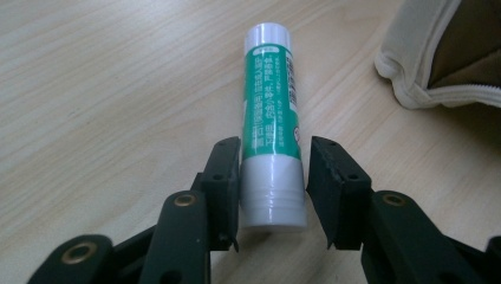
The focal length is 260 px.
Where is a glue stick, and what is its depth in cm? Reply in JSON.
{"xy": [272, 193], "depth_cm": 8.4}
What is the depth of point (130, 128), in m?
0.132
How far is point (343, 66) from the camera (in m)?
0.152
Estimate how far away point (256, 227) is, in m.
0.083
